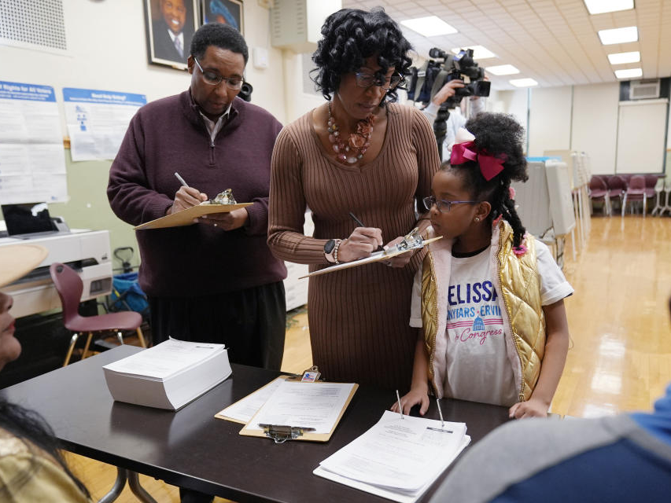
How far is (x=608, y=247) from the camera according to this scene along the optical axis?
758 cm

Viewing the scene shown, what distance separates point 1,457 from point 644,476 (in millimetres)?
711

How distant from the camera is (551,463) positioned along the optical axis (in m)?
0.40

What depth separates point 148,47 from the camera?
3.76 meters

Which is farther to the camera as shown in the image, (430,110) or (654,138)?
(654,138)

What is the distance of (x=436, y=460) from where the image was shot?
3.12ft

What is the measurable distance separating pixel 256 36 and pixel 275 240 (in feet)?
12.0

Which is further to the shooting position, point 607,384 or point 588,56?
point 588,56

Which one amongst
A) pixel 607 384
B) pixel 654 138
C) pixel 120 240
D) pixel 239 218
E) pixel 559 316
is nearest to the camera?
pixel 559 316

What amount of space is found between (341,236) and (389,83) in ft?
1.42

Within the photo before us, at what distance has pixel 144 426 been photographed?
1.17 m

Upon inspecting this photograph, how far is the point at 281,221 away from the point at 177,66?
3.06 meters

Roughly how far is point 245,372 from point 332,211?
0.52 meters

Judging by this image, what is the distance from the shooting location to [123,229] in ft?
12.4

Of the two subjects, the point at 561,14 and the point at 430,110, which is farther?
the point at 561,14

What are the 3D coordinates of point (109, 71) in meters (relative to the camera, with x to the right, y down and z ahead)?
(-1.55, -1.24, 3.56)

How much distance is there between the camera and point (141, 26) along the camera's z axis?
12.1ft

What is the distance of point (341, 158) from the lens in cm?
143

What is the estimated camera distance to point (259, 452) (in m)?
1.03

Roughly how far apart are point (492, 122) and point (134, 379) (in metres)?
1.10

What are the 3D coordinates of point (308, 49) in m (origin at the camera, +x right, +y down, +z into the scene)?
(-0.25, -1.87, 4.74)

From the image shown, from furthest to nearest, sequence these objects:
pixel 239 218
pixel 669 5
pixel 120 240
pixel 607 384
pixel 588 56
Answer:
1. pixel 588 56
2. pixel 669 5
3. pixel 120 240
4. pixel 607 384
5. pixel 239 218

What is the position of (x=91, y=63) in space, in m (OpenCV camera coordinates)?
(-1.63, -1.26, 3.46)
